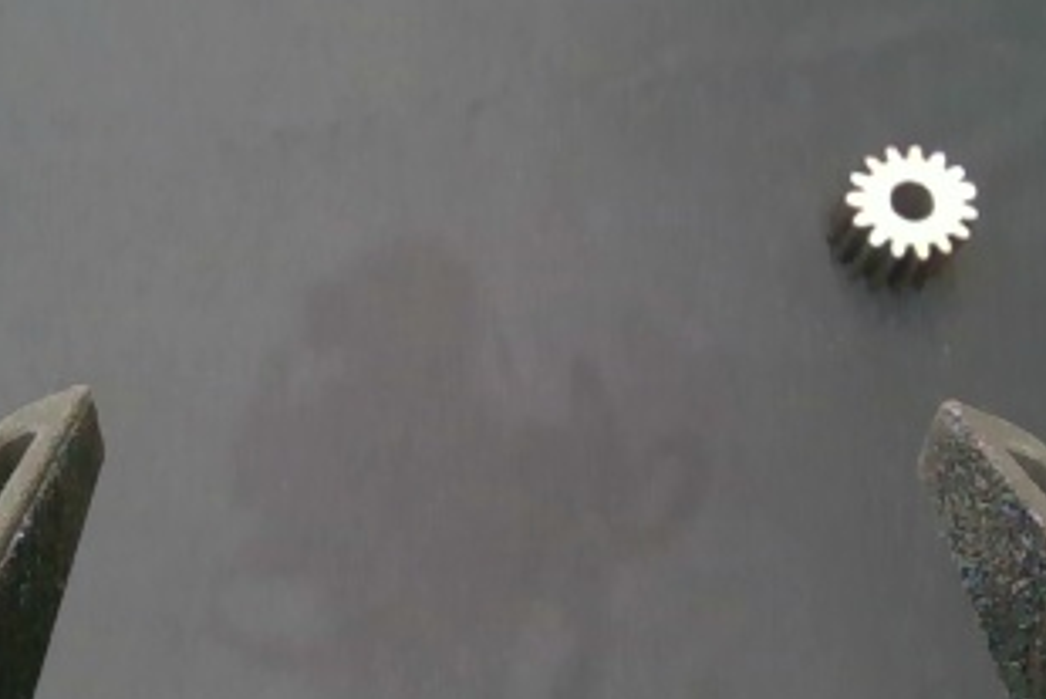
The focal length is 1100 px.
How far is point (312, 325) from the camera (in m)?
0.39
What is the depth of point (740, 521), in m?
0.36
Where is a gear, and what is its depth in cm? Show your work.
Location: (905, 214)
Endpoints: (872, 276), (938, 154)
Apparent span = √((938 − 872)² + (276 − 154)²) = 139 px
Physical span ≈ 4.5 cm
Depth = focal length × physical span ÷ apparent span = 1100 × 4.5 ÷ 139 = 35.6 cm
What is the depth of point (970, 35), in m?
0.41
